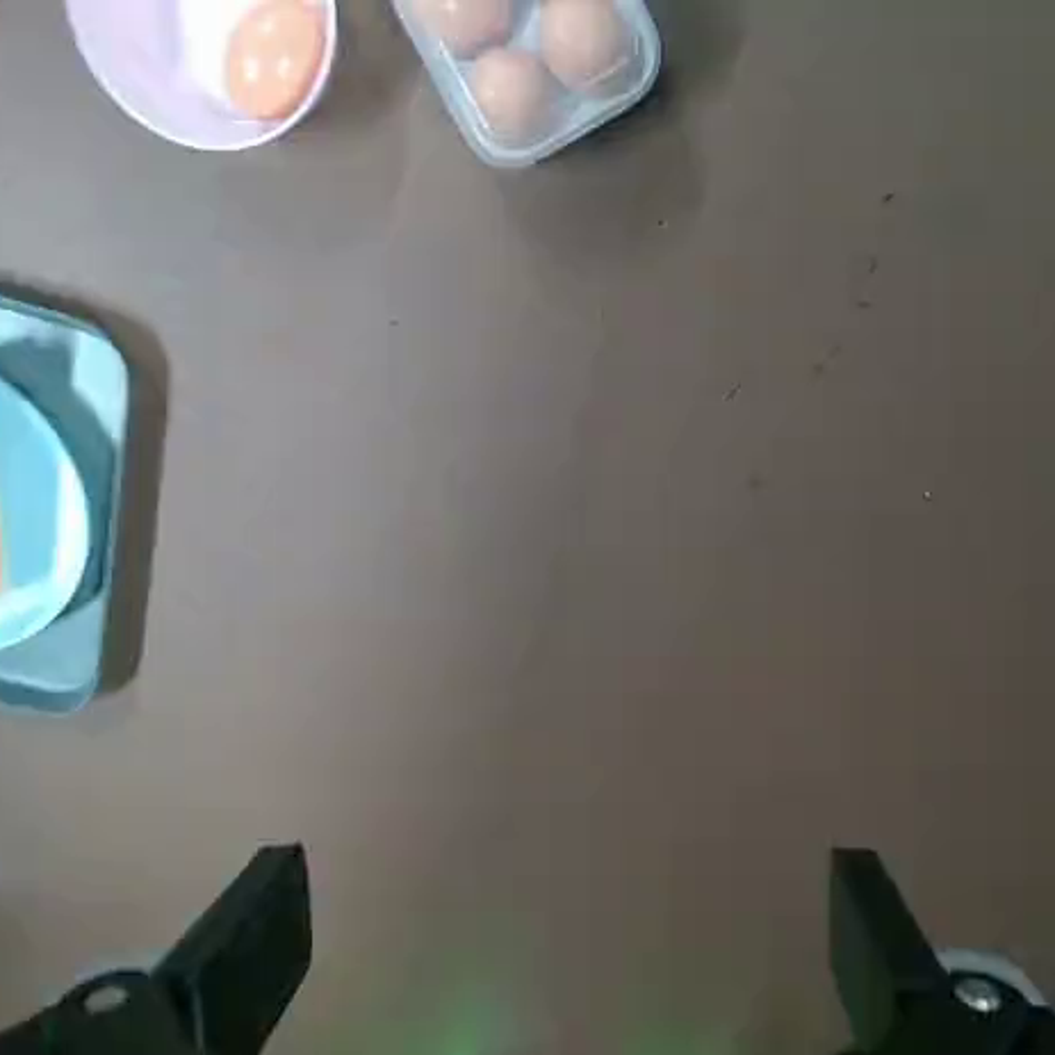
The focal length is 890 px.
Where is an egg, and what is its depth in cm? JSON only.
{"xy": [584, 33], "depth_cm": 38.6}
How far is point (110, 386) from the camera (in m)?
0.489
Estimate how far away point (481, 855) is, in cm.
60.4
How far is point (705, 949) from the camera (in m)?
0.635
